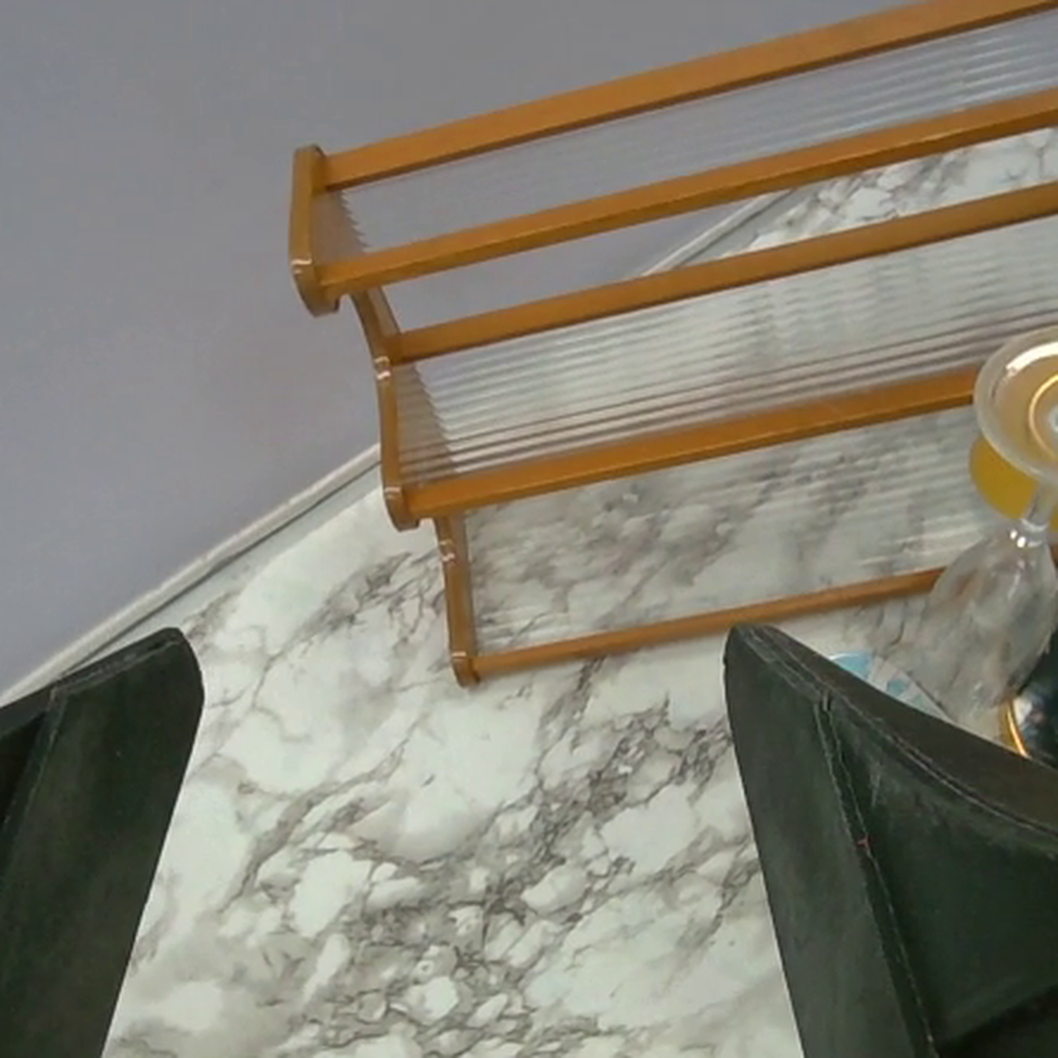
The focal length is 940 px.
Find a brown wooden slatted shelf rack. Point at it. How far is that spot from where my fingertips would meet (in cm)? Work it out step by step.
Where the fingertips would meet: at (460, 647), depth ≈ 14.9 cm
Brown wooden slatted shelf rack: at (626, 393), depth ≈ 56.2 cm
Ahead = object depth - fingertip depth = 56.2 - 14.9 = 41.3 cm
Right of the fingertips ≈ 8.0 cm
Down from the fingertips ≈ -10.1 cm
Total distance = √(ahead² + right² + down²) = √(41.3² + 8.0² + (-10.1)²) = 43.3 cm
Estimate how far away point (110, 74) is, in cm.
49.5
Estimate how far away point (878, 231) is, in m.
0.561
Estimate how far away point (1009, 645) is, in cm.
43.2
